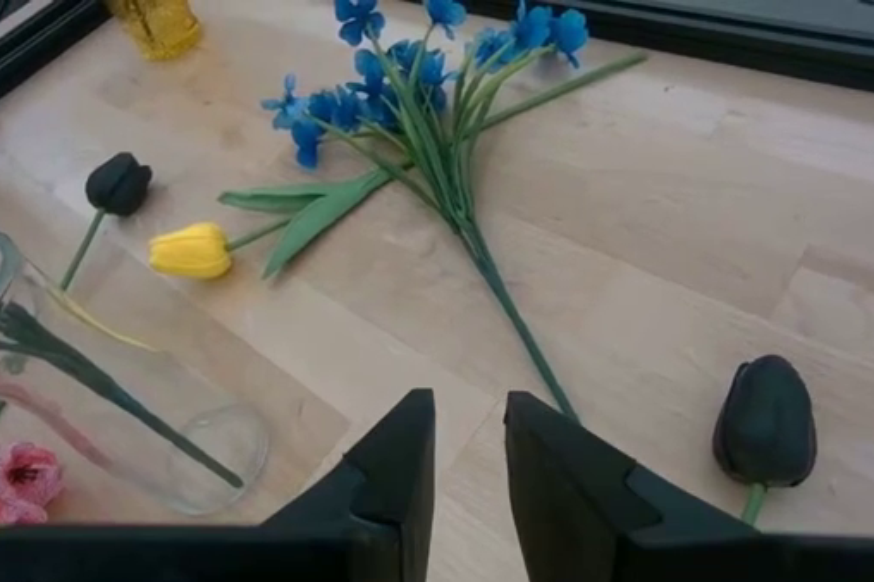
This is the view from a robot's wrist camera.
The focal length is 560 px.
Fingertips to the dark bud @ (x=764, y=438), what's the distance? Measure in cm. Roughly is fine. 14
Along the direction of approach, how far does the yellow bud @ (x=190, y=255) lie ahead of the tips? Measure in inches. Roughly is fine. 8
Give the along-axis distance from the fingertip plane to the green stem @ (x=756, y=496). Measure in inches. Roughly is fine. 3
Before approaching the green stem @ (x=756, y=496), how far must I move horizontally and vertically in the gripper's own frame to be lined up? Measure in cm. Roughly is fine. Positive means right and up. 11, -8
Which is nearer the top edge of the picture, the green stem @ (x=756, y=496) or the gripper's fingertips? The gripper's fingertips
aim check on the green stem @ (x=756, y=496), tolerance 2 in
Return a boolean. False
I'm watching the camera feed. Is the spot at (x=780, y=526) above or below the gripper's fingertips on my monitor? Below
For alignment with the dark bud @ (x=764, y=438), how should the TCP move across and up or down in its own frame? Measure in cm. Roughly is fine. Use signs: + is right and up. 11, -5
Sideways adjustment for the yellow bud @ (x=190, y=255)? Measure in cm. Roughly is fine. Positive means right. -14
